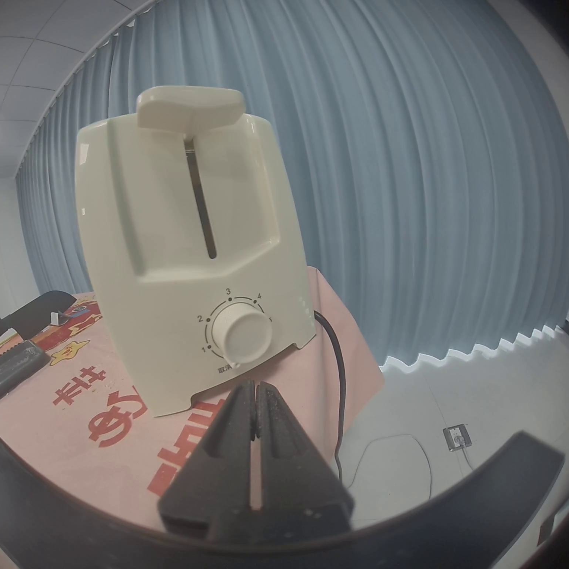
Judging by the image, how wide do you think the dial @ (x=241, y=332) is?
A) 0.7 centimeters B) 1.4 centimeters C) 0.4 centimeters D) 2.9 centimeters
D
